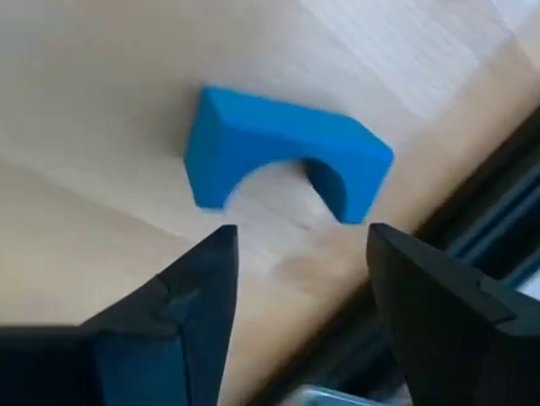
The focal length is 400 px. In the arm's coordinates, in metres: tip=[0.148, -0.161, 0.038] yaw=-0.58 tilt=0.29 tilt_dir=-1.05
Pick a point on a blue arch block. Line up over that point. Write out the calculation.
Blue arch block: at (281, 151)
Where the gripper would land: (254, 165)
Offset right in the image ≈ 0.002 m
Offset up in the image ≈ 0.018 m
Image right, in the arm's axes = (cos(yaw), sin(yaw)) = (cos(-0.58), sin(-0.58)) = (0.836, -0.548)
Image up, in the arm's axes = (-sin(yaw), cos(yaw)) = (0.548, 0.836)
Move = offset right · image right + offset up · image up = 0.002 · (0.836, -0.548) + 0.018 · (0.548, 0.836) = (0.012, 0.014) m
Goal = tip + move = (0.148, -0.161) + (0.012, 0.014) = (0.160, -0.147) m
Length of the move = √(0.012² + 0.014²) = 0.018 m
Lined up already (within 0.02 m)? 0.018 < 0.02, so yes
